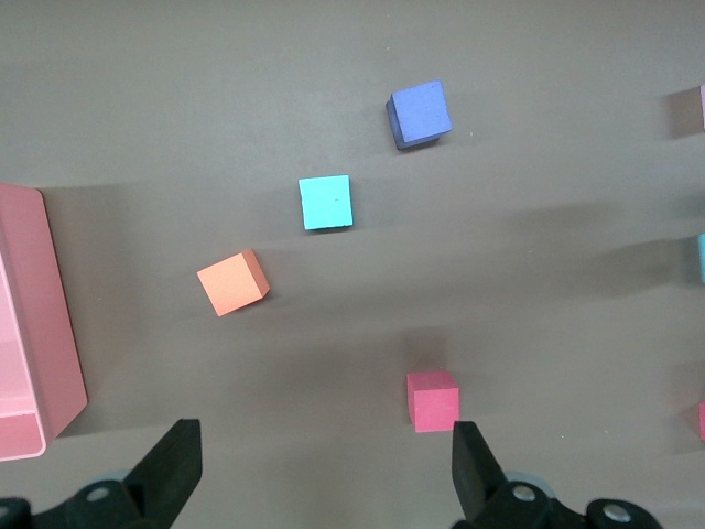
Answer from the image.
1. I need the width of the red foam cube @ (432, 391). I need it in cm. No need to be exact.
7 centimeters
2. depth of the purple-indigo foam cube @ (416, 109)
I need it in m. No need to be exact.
0.49 meters
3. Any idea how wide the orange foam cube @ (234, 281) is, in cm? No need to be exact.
7 centimeters
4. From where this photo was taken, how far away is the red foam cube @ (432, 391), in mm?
546 millimeters
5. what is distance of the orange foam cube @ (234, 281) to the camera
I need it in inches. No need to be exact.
20 inches
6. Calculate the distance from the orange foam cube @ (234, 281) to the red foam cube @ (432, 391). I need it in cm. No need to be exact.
28 centimeters
